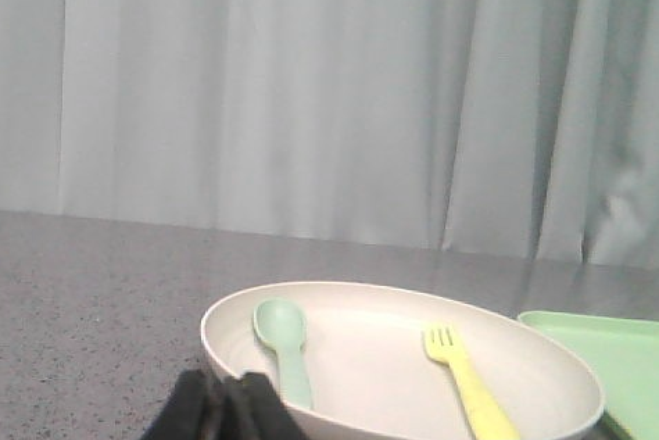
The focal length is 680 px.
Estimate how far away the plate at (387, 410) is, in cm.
34.5
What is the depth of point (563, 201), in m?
0.764
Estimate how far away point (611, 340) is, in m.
0.524
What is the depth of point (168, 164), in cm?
76.1
